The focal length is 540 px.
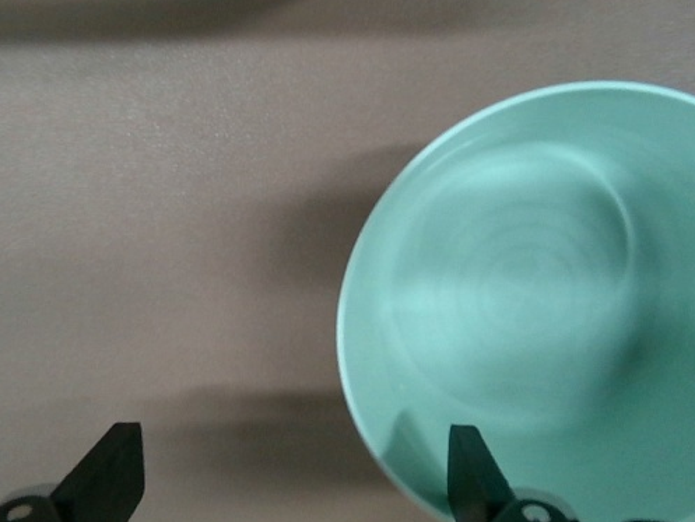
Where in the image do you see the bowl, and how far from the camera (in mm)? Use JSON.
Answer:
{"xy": [548, 291], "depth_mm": 179}

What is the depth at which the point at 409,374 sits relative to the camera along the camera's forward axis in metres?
0.177

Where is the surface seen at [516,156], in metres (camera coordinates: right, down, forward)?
(0.052, -0.032, 0.169)

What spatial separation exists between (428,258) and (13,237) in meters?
0.135

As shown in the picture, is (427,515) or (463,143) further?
(427,515)

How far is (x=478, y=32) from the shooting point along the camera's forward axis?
6.52 inches

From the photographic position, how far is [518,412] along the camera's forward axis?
18.4cm

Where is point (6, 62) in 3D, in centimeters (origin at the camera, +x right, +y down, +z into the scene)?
(-10.6, -6.2, 16.2)

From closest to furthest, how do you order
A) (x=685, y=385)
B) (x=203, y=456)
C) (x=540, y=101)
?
1. (x=540, y=101)
2. (x=685, y=385)
3. (x=203, y=456)

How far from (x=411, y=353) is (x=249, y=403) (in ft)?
0.187

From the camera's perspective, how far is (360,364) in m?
0.157

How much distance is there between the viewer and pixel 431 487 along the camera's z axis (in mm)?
157

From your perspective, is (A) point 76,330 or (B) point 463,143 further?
(A) point 76,330

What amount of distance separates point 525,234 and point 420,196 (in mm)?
37

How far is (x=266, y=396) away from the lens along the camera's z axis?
18.2cm

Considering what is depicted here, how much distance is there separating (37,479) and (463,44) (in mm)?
203

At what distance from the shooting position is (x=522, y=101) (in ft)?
0.441

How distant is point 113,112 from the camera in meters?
0.166
